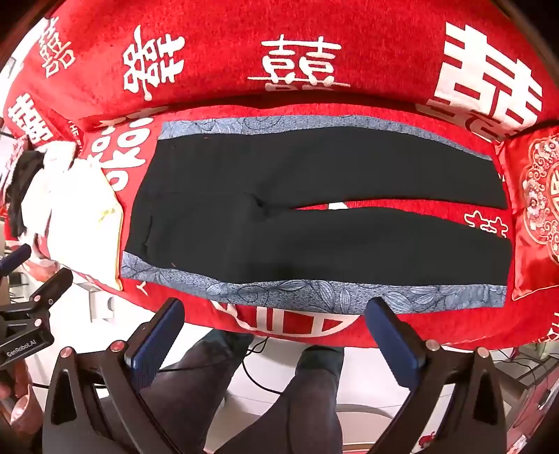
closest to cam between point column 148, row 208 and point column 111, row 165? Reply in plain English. I'd say point column 148, row 208.
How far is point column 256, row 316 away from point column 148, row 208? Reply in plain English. I'd say 29.2 cm.
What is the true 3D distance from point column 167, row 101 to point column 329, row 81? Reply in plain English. The distance is about 37.6 cm.
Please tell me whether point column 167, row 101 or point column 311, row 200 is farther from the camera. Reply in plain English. It would be point column 167, row 101.
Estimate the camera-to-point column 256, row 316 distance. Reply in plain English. It's roughly 35.9 cm from the lens.
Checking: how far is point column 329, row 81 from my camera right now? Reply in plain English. The depth is 31.9 cm.
